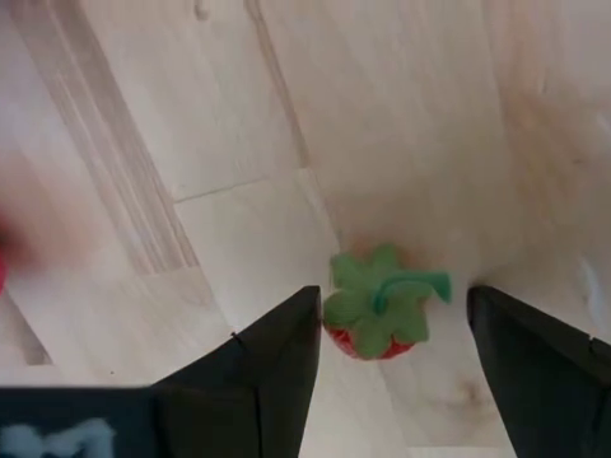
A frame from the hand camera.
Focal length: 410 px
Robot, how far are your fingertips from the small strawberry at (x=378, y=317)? 7 millimeters
